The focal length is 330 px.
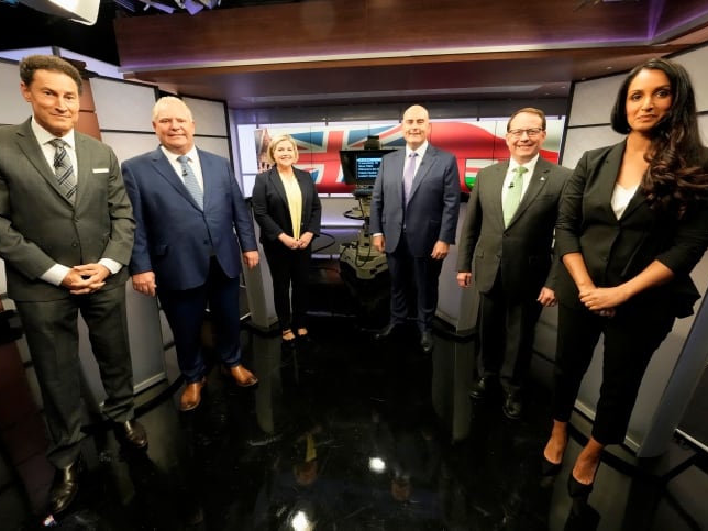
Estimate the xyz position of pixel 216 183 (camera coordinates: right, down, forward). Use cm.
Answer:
(-78, -46, 186)

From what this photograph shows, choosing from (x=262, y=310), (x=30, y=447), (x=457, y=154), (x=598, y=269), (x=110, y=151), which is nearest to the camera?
(x=598, y=269)

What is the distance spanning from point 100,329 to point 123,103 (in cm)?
376

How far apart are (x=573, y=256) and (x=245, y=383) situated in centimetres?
201

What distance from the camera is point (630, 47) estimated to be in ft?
11.4

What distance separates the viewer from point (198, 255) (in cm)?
182

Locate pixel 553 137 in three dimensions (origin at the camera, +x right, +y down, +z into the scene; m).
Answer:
(3.81, -2.43, 6.36)

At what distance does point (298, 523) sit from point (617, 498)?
1.39m

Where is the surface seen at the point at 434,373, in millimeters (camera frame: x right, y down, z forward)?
(575, 768, 2365)

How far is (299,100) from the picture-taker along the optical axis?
6424 millimetres

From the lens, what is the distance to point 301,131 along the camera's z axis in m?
7.08

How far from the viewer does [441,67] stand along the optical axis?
394cm

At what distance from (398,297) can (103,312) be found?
6.41 ft

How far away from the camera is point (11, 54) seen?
159 inches

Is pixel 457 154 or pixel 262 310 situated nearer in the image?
pixel 262 310

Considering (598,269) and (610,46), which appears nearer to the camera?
(598,269)

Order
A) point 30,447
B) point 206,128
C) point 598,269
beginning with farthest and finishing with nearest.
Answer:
1. point 206,128
2. point 30,447
3. point 598,269

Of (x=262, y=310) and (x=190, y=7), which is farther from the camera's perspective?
(x=190, y=7)

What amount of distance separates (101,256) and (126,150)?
350 centimetres

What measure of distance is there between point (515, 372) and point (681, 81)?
1.53 meters

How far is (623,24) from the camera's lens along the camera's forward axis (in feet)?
11.3

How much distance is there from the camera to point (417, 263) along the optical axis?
2.54 m

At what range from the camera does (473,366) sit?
243cm
